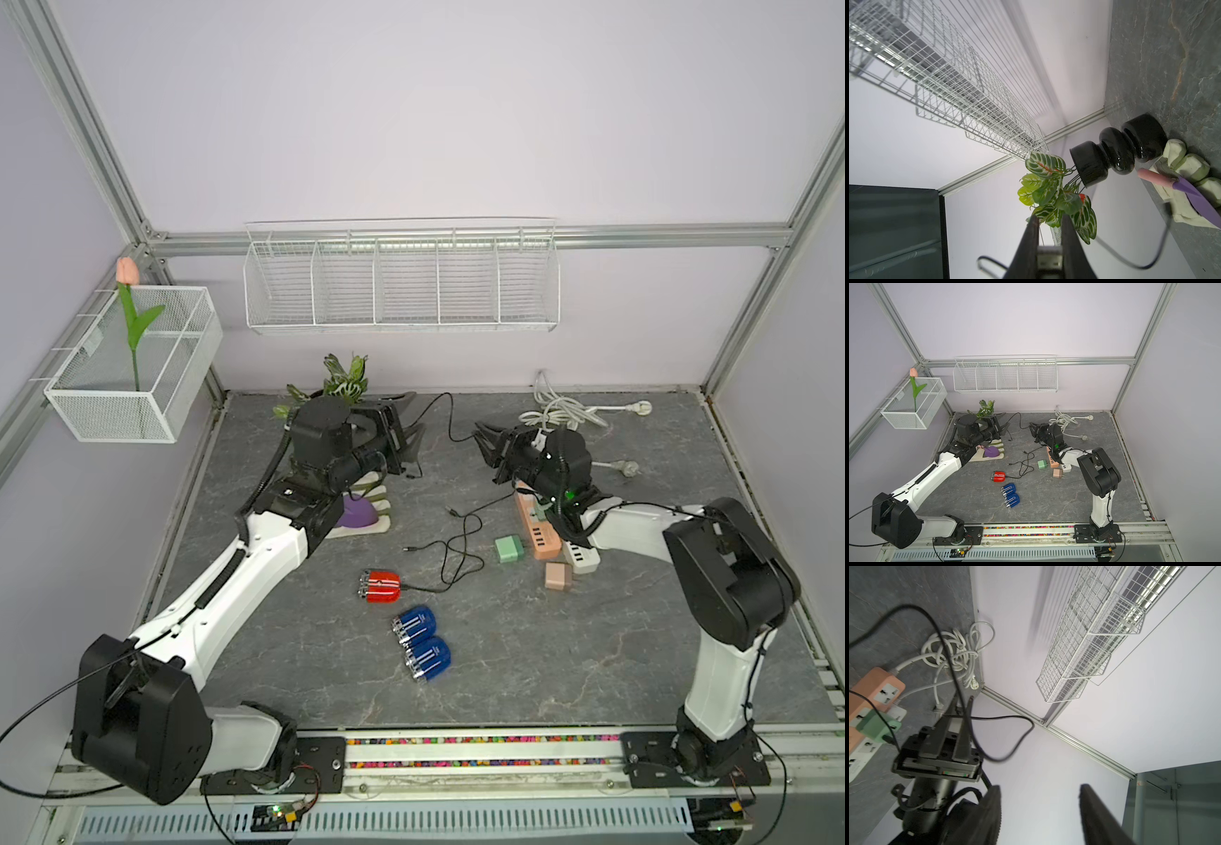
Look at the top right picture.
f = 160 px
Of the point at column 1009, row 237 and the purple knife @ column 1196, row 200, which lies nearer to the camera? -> That would be the purple knife @ column 1196, row 200.
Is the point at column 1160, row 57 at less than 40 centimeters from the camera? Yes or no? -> yes
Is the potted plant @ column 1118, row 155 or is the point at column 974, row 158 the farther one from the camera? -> The point at column 974, row 158 lies farther out.
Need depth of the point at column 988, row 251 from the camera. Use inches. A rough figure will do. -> Somewhere near 30 inches.
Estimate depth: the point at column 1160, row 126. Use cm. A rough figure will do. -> About 28 centimeters.
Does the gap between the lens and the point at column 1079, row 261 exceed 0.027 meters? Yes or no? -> yes
